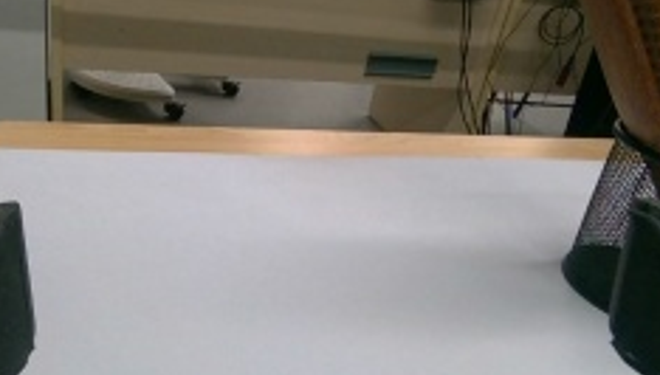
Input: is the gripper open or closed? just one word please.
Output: open
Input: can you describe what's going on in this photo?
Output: a pale, mostly bare surface with a wooden edge fills the lower part of the view, with a black mesh cup on the right and something brown above it. dark gripper fingers show at the left and right edges. behind it there's a beige panel, some hanging cables and a couple of caster wheels.
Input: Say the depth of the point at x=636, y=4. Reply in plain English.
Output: It's roughly 12.0 inches from the lens.
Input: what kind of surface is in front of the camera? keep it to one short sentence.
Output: it's a flat, pale tabletop with a light wood edge.
